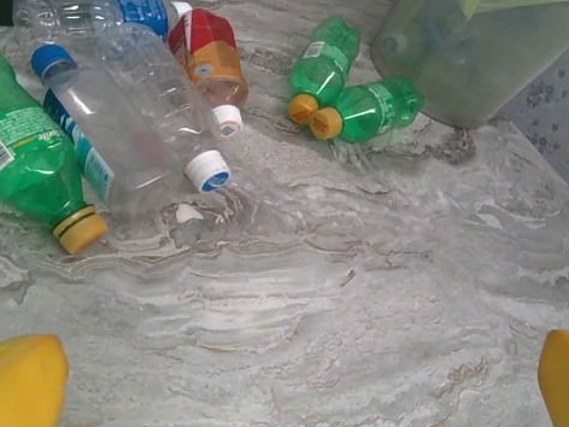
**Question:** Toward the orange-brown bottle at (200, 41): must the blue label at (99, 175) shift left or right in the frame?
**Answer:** right

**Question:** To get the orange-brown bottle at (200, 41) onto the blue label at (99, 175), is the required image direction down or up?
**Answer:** down

